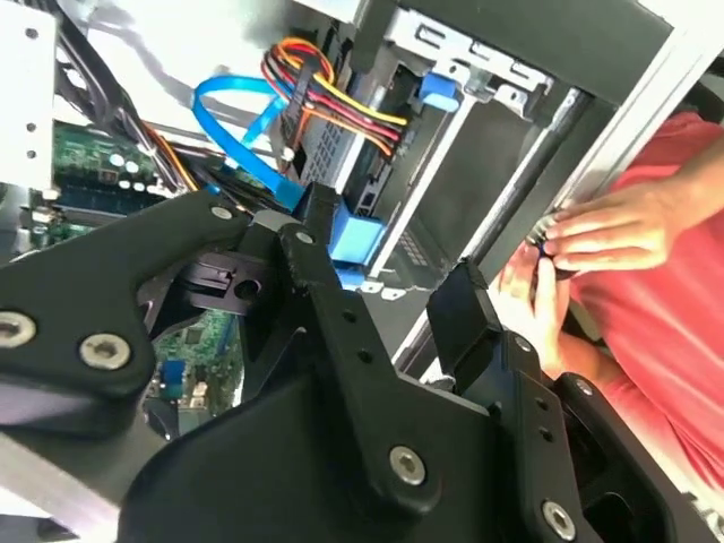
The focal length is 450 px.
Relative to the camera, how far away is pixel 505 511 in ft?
0.22

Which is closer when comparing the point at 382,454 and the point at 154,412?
the point at 382,454

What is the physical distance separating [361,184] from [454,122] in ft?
0.17

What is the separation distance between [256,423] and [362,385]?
0.057ft

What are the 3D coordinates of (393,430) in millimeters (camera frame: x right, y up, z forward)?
(5, -24, 67)

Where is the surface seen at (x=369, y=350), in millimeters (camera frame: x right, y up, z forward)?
(2, -14, 81)

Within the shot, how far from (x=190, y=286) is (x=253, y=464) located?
0.05 meters

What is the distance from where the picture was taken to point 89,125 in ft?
0.95

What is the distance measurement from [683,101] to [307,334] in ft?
3.04

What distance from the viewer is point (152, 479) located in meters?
0.05

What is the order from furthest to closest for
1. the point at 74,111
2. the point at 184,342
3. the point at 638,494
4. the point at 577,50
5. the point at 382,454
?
the point at 184,342 → the point at 74,111 → the point at 577,50 → the point at 638,494 → the point at 382,454

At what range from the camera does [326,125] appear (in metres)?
0.24

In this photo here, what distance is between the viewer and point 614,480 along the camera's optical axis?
0.09 metres

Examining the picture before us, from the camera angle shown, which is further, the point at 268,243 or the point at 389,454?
the point at 268,243

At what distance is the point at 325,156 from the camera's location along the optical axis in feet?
0.78

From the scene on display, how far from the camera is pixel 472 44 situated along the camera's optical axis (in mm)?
168

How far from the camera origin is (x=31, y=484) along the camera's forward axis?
58 mm

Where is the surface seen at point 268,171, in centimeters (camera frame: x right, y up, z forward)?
(-3.4, 3.7, 16.8)

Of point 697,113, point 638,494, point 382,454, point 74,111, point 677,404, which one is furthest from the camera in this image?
point 697,113

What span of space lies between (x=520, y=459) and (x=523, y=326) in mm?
490

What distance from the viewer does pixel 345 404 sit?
0.07 metres

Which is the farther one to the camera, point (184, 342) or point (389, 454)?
point (184, 342)

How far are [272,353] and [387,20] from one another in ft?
0.40
